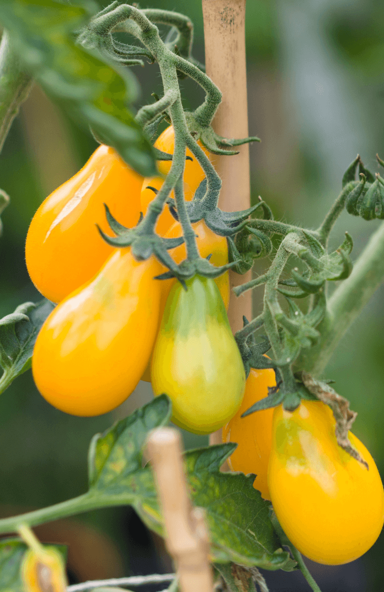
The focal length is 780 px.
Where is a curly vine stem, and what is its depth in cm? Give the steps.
Position in the image: (172, 104)
Opposite edges: (150, 10), (198, 255)
Apparent span = sqrt((198 - 150)^2 + (255 - 10)^2) = 250 px
Physical span ≈ 6.7 cm
Distance from the camera = focal length * physical span / apparent span = 780 * 6.7 / 250 = 20.9 cm
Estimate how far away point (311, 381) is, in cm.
21.4
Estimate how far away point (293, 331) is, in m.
0.206
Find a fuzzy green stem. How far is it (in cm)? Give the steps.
Position in the image: (273, 292)
Opposite edges: (275, 358), (287, 235)
Apparent span = sqrt((287 - 275)^2 + (358 - 235)^2) = 124 px
Physical span ≈ 3.4 cm
Distance from the camera = focal length * physical span / apparent span = 780 * 3.4 / 124 = 21.4 cm
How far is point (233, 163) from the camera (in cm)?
24.7
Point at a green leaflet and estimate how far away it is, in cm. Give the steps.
Position in the image: (205, 485)
Opposite edges: (96, 436), (288, 560)
Apparent span = sqrt((288 - 96)^2 + (560 - 436)^2) = 229 px
Physical span ≈ 5.8 cm
Distance from the camera = focal length * physical span / apparent span = 780 * 5.8 / 229 = 19.8 cm
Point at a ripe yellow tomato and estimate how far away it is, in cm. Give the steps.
Position in the image: (99, 337)
Opposite edges: (58, 408), (152, 256)
Apparent span = sqrt((152 - 58)^2 + (408 - 256)^2) = 179 px
Physical span ≈ 4.6 cm
Distance from the camera = focal length * physical span / apparent span = 780 * 4.6 / 179 = 20.0 cm
